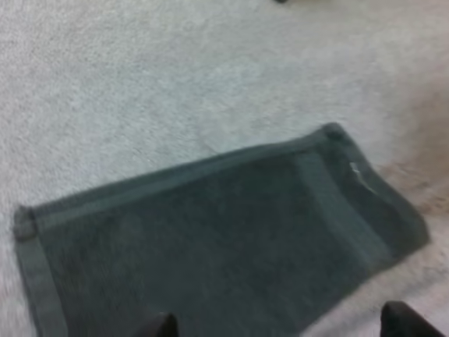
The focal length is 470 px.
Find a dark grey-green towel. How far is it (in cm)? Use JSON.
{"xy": [243, 242], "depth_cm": 32.9}
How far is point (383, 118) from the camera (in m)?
0.421
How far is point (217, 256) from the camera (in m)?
0.317
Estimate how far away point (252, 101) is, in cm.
37.3
